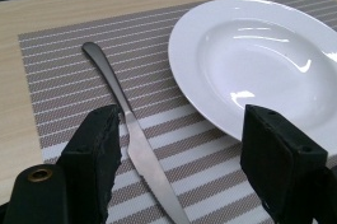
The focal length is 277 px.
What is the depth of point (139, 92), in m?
0.280
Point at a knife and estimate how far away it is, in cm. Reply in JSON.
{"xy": [140, 145], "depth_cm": 24.4}
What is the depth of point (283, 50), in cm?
32.4
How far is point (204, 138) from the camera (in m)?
0.258
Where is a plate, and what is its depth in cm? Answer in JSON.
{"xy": [271, 66], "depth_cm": 31.1}
